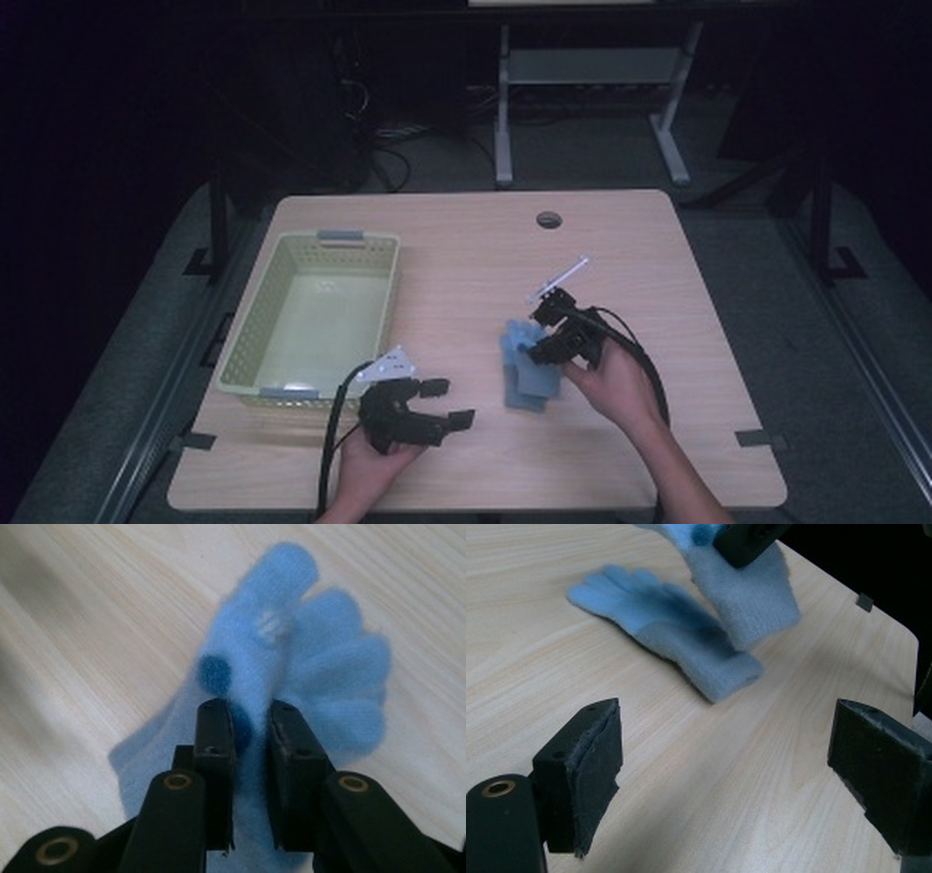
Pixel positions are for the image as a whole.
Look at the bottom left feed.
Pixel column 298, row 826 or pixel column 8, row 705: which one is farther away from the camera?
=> Pixel column 8, row 705 is more distant.
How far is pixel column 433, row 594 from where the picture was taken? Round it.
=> Roughly 18 centimeters from the viewpoint.
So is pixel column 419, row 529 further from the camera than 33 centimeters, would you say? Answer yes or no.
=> No
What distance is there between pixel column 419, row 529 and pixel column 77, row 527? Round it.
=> ~19 centimeters
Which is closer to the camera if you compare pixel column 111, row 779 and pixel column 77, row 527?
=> Going with pixel column 111, row 779.
